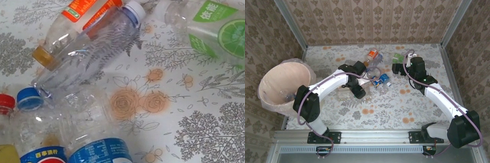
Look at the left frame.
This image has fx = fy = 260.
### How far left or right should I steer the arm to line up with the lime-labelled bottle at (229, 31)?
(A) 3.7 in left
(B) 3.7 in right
(B) 3.7 in right

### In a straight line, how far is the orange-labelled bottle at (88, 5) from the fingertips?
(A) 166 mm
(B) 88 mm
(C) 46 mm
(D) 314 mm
(D) 314 mm

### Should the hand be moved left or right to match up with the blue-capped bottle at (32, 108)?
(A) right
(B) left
(B) left

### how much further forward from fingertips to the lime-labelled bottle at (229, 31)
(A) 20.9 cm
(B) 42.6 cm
(A) 20.9 cm

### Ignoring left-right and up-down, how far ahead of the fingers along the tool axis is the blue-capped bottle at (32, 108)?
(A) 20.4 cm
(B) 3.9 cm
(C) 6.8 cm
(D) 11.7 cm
(A) 20.4 cm

